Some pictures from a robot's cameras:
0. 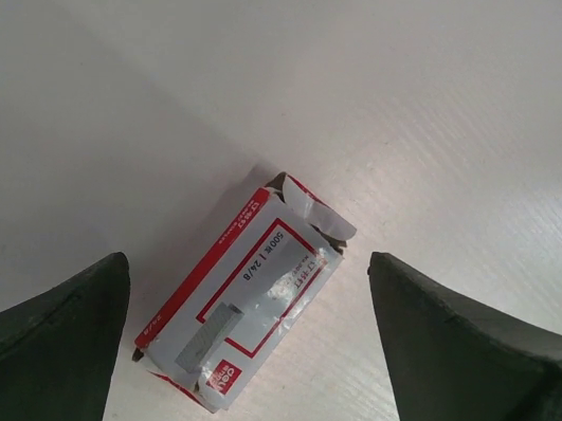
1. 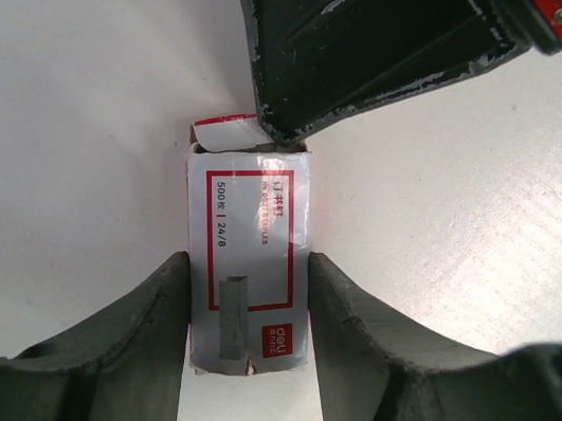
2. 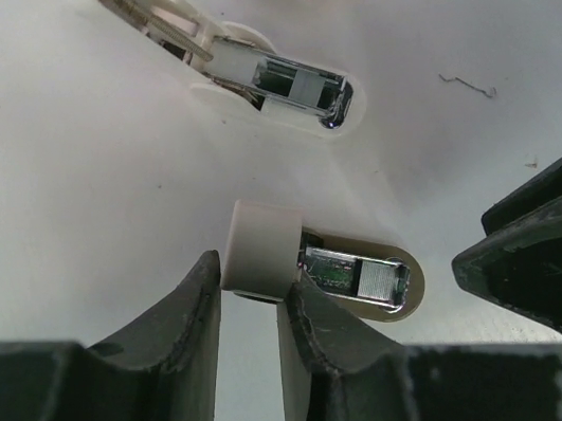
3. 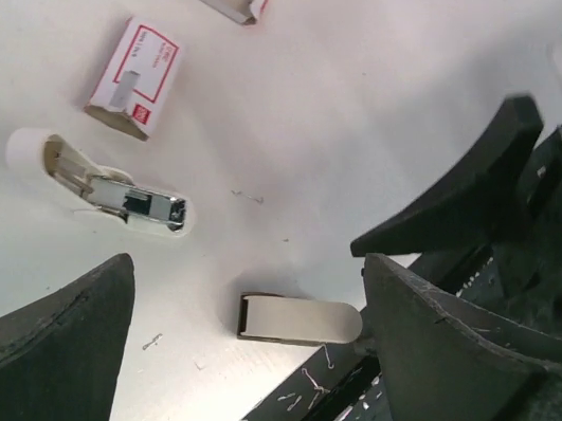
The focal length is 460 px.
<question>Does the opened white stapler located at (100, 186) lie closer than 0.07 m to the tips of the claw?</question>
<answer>No.</answer>
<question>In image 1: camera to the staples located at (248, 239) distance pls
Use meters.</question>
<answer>~0.134 m.</answer>
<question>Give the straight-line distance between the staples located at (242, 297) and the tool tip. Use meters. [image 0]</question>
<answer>~0.011 m.</answer>
